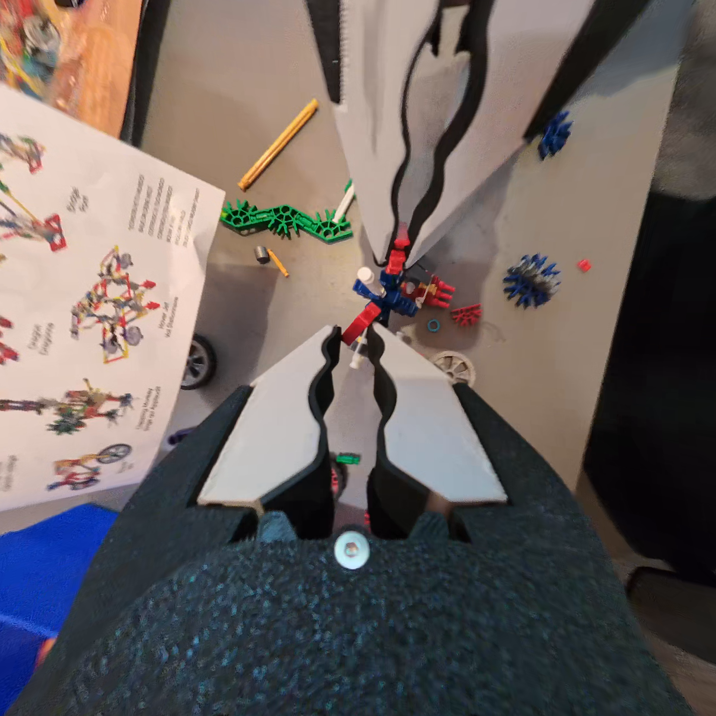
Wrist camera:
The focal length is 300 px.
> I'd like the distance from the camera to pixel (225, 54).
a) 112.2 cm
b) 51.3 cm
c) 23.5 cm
c
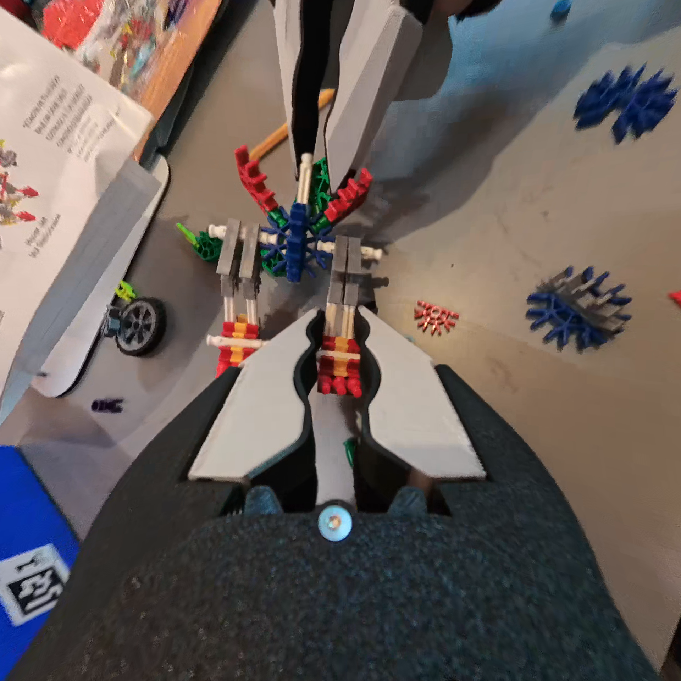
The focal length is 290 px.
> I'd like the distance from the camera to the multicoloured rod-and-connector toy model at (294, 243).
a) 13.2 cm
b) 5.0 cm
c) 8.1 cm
a
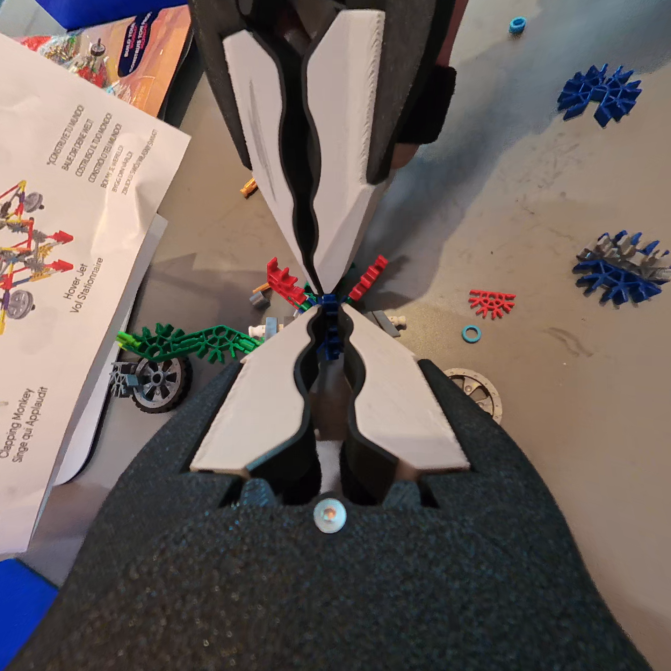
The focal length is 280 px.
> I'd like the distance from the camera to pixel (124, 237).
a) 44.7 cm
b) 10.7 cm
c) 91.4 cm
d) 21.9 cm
b
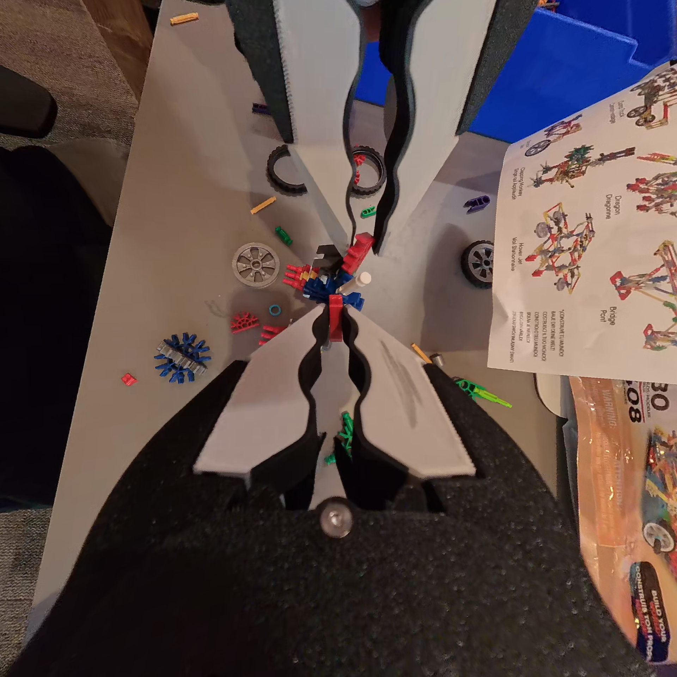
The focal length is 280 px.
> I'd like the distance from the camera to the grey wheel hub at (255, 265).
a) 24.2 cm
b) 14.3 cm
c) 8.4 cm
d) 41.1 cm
a
